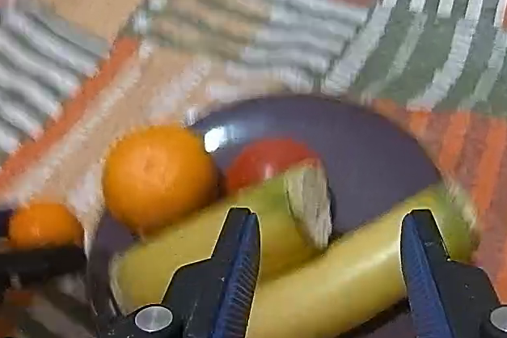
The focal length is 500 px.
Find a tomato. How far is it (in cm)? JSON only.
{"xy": [266, 157], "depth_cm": 23.7}
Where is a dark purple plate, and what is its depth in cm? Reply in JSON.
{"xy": [373, 161], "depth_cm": 26.5}
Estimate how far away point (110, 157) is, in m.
0.25
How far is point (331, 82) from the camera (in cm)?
35.1
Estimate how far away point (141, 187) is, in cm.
23.7
